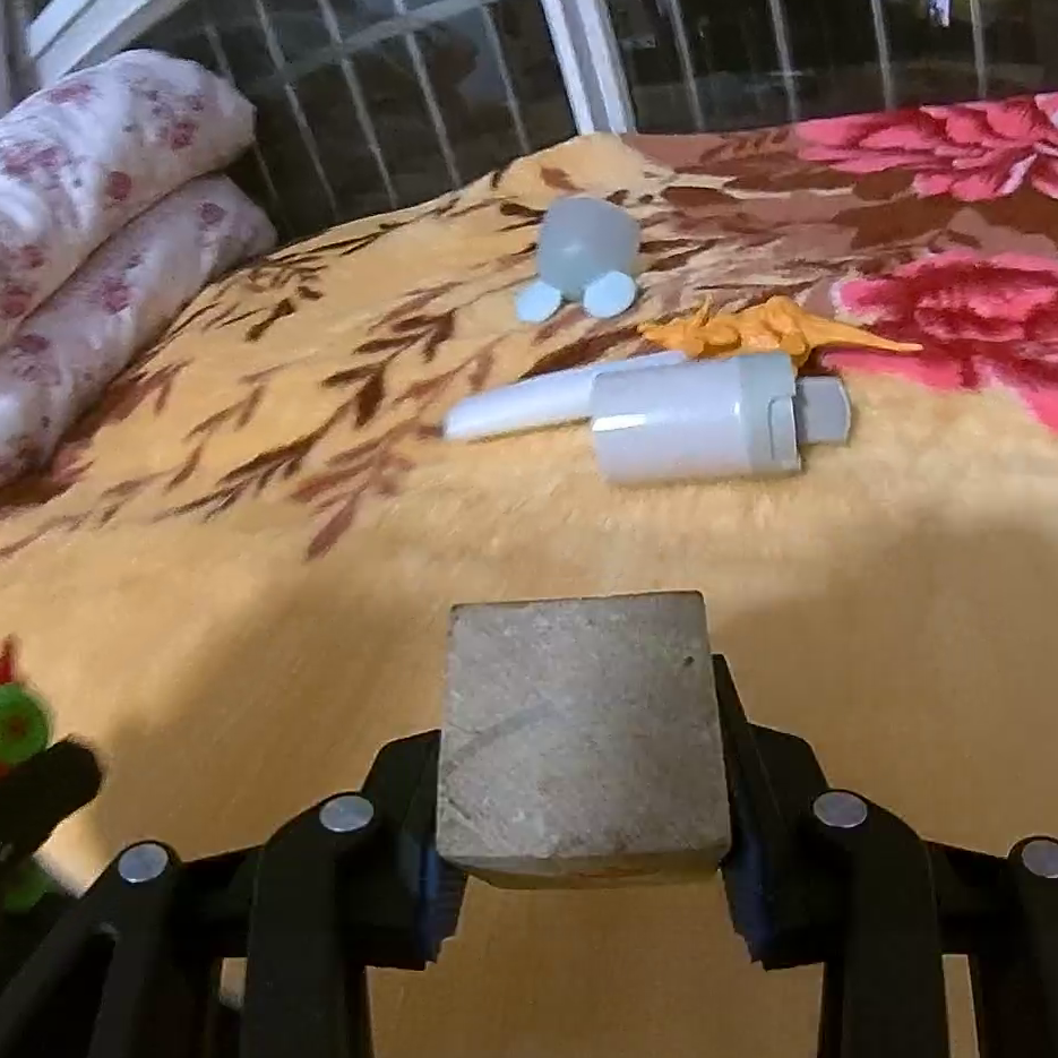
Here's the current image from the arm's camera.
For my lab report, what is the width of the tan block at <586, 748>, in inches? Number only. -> 1.4
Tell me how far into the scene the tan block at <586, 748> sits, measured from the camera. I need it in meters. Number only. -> 0.083
